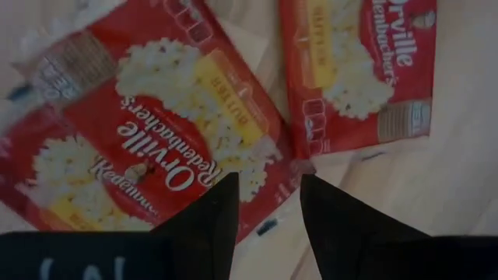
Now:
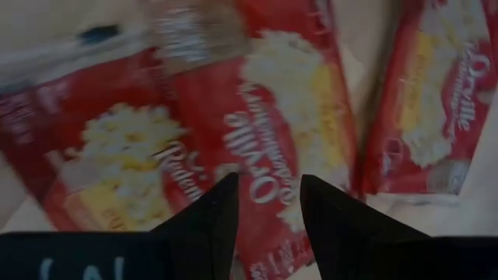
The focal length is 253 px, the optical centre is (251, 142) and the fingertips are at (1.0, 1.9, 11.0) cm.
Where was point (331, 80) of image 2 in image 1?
[220, 66]
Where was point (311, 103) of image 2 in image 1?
[203, 93]
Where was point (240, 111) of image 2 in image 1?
[130, 121]
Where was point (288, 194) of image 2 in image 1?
[207, 178]
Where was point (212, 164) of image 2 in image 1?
[122, 168]
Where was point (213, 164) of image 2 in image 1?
[123, 168]
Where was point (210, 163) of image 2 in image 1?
[120, 168]
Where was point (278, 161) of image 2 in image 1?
[187, 151]
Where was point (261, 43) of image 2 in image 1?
[127, 61]
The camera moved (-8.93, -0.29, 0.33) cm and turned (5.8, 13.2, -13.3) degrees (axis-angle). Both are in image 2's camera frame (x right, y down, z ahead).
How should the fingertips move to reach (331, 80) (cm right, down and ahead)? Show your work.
In image 1: (220, 66)
Lens distortion: small
With the camera's turn undone = (220, 66) rotated by (-5.8, -13.2, 13.3) degrees = (176, 78)
Disparity in x = 176 - 331 = -155 px
Pixels from centre = 176 - 251 = -75 px
Depth = (focal length * move right - pixels from centre * move ahead) / disparity = (253 * (-8.93) - (-75) * 0.33) / (-155) = (-2259.29 - (-24.75)) / (-155) = -2234.54 / (-155) = 14.4 cm
Right of the camera = (x - centre x) * depth / focal length = (331 - 251) * 14.4 / 253 = 4.6 cm
Down from the camera = (y - centre y) * depth / focal length = (80 - 142) * 14.4 / 253 = -3.5 cm
From the fingertips = (right, down, depth) - fingertips = (4.6, -3.5, 14.4) - (1.0, 1.9, 11.0) = (3.6, -5.4, 3.4) cm
Would the fingertips close on that exact spot? no
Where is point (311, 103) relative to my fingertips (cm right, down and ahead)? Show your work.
In image 1: (203, 93)
Lens distortion: small
With the camera's turn undone = (203, 93) rotated by (-5.8, -13.2, 13.3) degrees = (151, 99)
Disparity in x = 151 - 311 = -160 px
Pixels from centre = 151 - 251 = -100 px
Depth = (focal length * move right - pixels from centre * move ahead) / disparity = (253 * (-8.93) - (-100) * 0.33) / (-160) = (-2259.29 - (-33)) / (-160) = -2226.29 / (-160) = 13.9 cm
Right of the camera = (x - centre x) * depth / focal length = (311 - 251) * 13.9 / 253 = 3.3 cm
Down from the camera = (y - centre y) * depth / focal length = (103 - 142) * 13.9 / 253 = -2.1 cm
From the fingertips = (right, down, depth) - fingertips = (3.3, -2.1, 13.9) - (1.0, 1.9, 11.0) = (2.3, -4.0, 2.9) cm
Would the fingertips close on that exact spot? no
